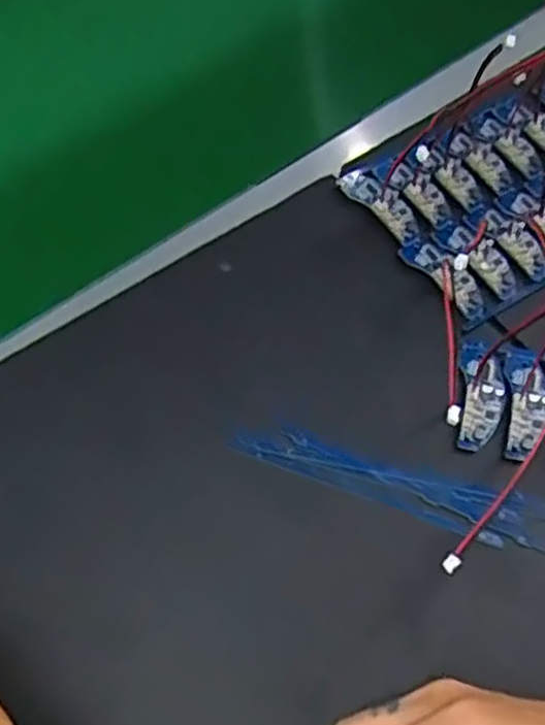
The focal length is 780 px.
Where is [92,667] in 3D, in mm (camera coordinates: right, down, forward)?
(-87, 149, 385)

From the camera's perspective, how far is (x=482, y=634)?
39.0cm

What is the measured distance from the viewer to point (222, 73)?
1030 mm

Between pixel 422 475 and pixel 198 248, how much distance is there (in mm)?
204

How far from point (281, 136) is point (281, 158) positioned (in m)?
0.038

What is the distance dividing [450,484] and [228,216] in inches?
9.11

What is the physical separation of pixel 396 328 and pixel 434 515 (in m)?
0.119

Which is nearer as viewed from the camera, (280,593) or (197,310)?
(280,593)

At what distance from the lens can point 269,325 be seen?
475 millimetres

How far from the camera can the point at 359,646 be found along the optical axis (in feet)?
1.276

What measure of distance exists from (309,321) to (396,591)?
0.552 feet

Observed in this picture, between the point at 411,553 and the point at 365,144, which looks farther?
the point at 365,144

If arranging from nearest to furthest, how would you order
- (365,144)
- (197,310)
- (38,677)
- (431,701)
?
(431,701) < (38,677) < (197,310) < (365,144)

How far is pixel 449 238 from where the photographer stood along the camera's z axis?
49.3 centimetres

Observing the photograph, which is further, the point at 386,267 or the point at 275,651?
the point at 386,267

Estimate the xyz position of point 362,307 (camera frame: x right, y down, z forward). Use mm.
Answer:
(57, -34, 484)

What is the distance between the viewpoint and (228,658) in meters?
0.389

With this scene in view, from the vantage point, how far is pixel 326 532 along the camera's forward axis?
1.352 ft

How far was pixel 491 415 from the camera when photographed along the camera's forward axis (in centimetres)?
43.4

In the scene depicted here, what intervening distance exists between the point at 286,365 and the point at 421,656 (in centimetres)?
17.7

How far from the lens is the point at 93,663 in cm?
38.6

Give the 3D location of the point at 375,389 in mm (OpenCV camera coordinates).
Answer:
(60, 16, 452)

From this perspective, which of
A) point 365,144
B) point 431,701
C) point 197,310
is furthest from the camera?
point 365,144
